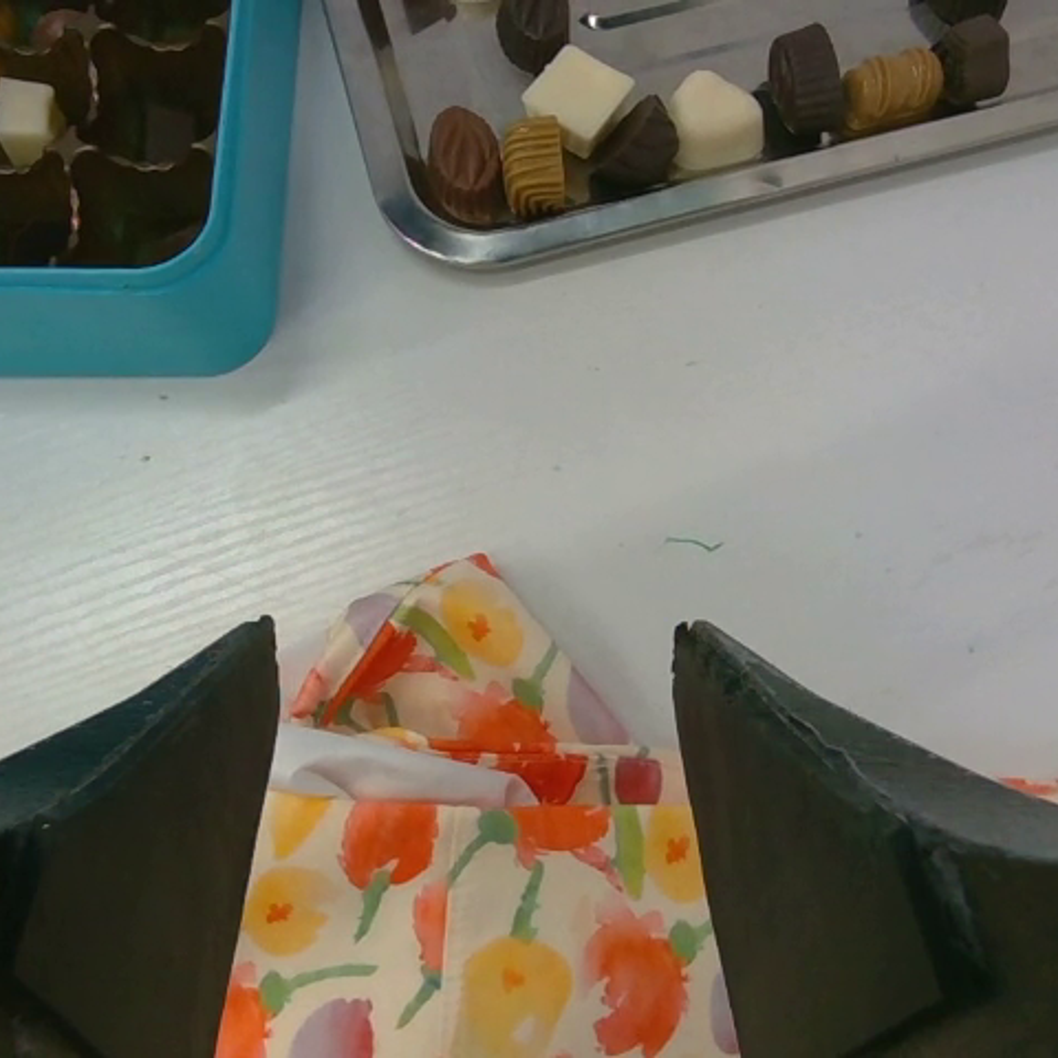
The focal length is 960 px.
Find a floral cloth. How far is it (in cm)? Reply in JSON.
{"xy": [463, 931], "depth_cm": 23.6}
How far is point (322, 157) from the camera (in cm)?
32.5
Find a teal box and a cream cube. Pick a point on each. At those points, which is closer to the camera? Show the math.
Teal box: at (173, 318), depth ~ 26.7 cm
Cream cube: at (580, 89), depth ~ 30.6 cm
Comparison: 26.7 < 30.6
Closer: teal box
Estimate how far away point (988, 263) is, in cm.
30.6
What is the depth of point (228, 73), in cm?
26.3
